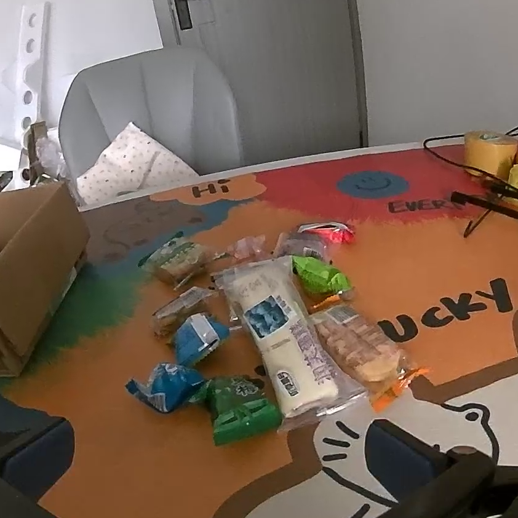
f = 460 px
How far should the jaws open to grab the blue foil packet at (168, 387)? No need to be exact. -> I'd say 4 centimeters.
closest to cam between the long white plastic-wrapped pack at (283, 336) and the red-and-silver packet at (323, 230)? -> The nearer one is the long white plastic-wrapped pack.
Is it the bright green packet at (317, 273) or the green crinkled foil packet at (242, 408) that's farther from the camera? -> Farther: the bright green packet
The yellow tape roll at (490, 149) or the colourful cartoon-cat cloth at (480, 336), which one's closer? -> The colourful cartoon-cat cloth, I think.
